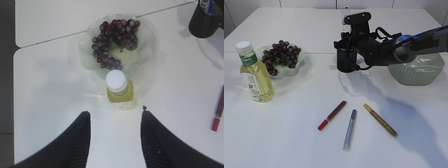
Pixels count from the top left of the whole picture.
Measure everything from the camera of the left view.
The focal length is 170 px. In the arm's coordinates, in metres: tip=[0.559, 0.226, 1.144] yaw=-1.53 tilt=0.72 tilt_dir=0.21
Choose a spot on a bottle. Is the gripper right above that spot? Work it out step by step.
Bottle: pixel (119, 91)
Where the gripper would land: (133, 135)
Gap right in the image ≈ -0.019 m
Gap up in the image ≈ 0.077 m
Image right, in the arm's axes = (cos(yaw), sin(yaw)) = (cos(-1.53), sin(-1.53)) = (0.041, -0.999)
Image up, in the arm's axes = (-sin(yaw), cos(yaw)) = (0.999, 0.041)
Move = gap right * image right + gap up * image up = -0.019 * (0.041, -0.999) + 0.077 * (0.999, 0.041) = (0.076, 0.022) m
Goal = tip + move = (0.559, 0.226) + (0.076, 0.022) = (0.635, 0.248) m
Length of the move = sqrt(0.076^2 + 0.022^2) = 0.079 m
Lined up (within 0.02 m)? 0.079 >= 0.02, so no
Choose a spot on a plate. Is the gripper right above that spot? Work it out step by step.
Plate: pixel (88, 52)
Where the gripper would land: (133, 135)
Gap right in the image ≈ -0.135 m
Gap up in the image ≈ 0.246 m
Image right, in the arm's axes = (cos(yaw), sin(yaw)) = (cos(-1.53), sin(-1.53)) = (0.041, -0.999)
Image up, in the arm's axes = (-sin(yaw), cos(yaw)) = (0.999, 0.041)
Move = gap right * image right + gap up * image up = -0.135 * (0.041, -0.999) + 0.246 * (0.999, 0.041) = (0.240, 0.145) m
Goal = tip + move = (0.559, 0.226) + (0.240, 0.145) = (0.799, 0.371) m
Length of the move = sqrt(0.240^2 + 0.145^2) = 0.280 m
Lined up (within 0.02 m)? 0.280 >= 0.02, so no
